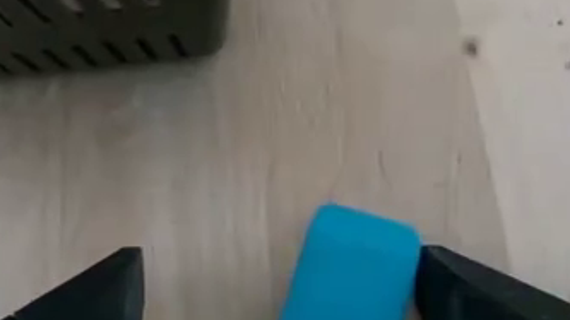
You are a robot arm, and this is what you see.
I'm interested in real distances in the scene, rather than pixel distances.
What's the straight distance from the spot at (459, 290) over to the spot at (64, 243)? 7.4 centimetres
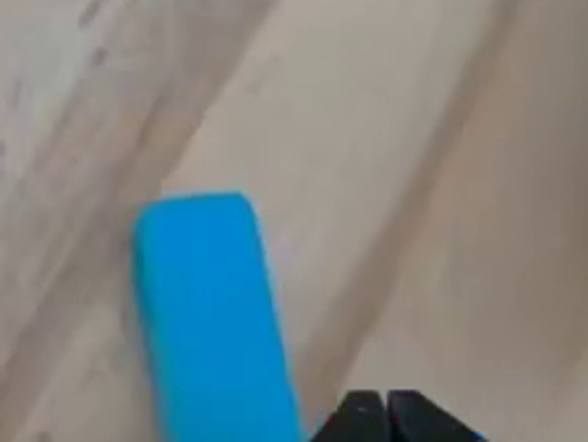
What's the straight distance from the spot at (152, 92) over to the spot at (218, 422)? 6.0 centimetres
